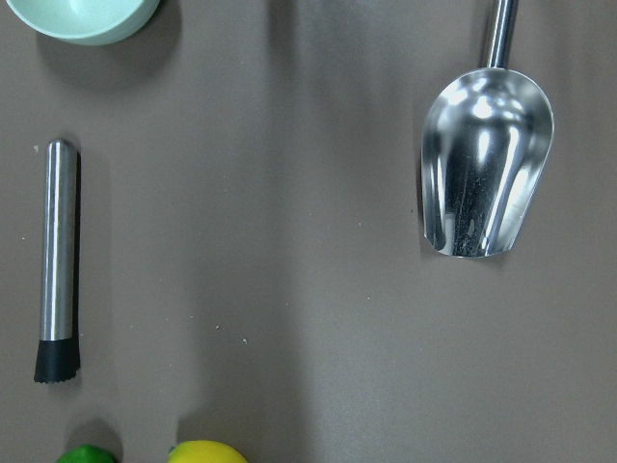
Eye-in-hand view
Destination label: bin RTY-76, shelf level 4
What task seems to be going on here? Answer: No action is clearly under way, but the utensils and other items look set out on a table, perhaps for a robot or hand-held gripper to pick up.
Guess how far the metal scoop at pixel (x=486, y=175) is from the lens. No need to be exact. Answer: 35 cm
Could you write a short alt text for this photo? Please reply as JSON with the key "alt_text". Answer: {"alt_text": "A shiny metal scoop, a metal rod with a black end, and partly visible green, yellow and pale mint items on a grey-brown surface."}
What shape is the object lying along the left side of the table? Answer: A long, thin cylinder
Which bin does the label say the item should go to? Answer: The label says it should go to bin RTY-76.
what depth is the spot at pixel (x=252, y=135) at
No need to be exact. Answer: 39 cm
